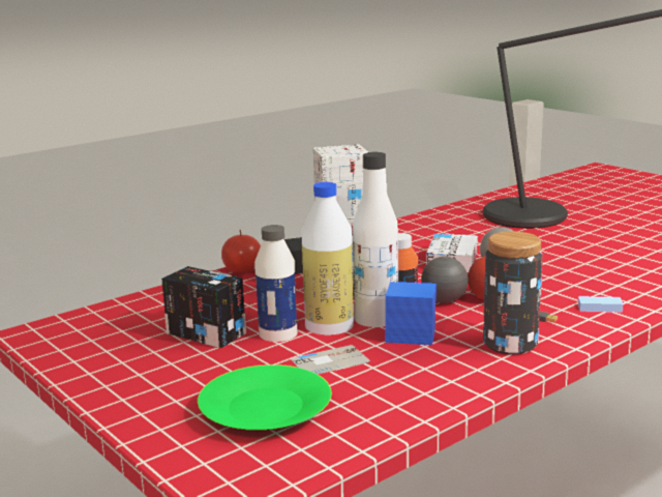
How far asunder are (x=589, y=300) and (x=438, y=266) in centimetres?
21.4

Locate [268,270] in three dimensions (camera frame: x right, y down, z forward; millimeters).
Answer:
(-80, 28, 1139)

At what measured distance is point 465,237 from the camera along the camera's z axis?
145.9 cm

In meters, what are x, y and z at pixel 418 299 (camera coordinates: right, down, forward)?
(0.111, 0.065, 1.129)

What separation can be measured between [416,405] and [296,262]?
0.452m

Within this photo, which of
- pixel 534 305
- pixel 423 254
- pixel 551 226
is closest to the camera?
pixel 534 305

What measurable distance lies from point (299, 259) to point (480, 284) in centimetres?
30.0

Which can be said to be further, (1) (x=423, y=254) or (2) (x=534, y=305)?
(1) (x=423, y=254)

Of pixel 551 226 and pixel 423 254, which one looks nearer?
pixel 423 254

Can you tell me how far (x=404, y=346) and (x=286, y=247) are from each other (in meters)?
0.198

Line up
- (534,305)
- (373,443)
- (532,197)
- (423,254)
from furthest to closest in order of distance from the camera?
(532,197) → (423,254) → (534,305) → (373,443)

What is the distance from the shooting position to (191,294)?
1.154 m

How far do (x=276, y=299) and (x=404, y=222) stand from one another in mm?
550

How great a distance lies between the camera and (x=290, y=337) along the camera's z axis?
117.5 centimetres

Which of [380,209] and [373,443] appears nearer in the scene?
[373,443]

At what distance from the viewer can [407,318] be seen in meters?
1.140

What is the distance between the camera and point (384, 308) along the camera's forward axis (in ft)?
3.930

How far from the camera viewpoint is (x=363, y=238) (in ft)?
3.836

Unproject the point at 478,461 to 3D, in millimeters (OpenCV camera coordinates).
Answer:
(352, 508, 2131)

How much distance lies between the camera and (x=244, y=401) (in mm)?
1012

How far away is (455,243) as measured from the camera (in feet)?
4.694

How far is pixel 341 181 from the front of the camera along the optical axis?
4.109 ft

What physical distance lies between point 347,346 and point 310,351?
48 millimetres
